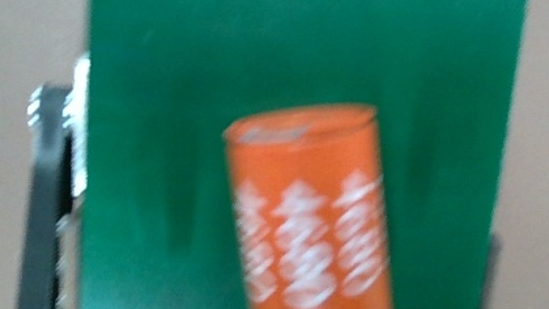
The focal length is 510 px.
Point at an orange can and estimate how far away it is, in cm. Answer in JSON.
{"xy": [303, 164], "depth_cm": 13.4}
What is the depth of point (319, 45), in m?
0.17
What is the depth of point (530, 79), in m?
0.26
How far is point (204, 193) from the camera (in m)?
0.18
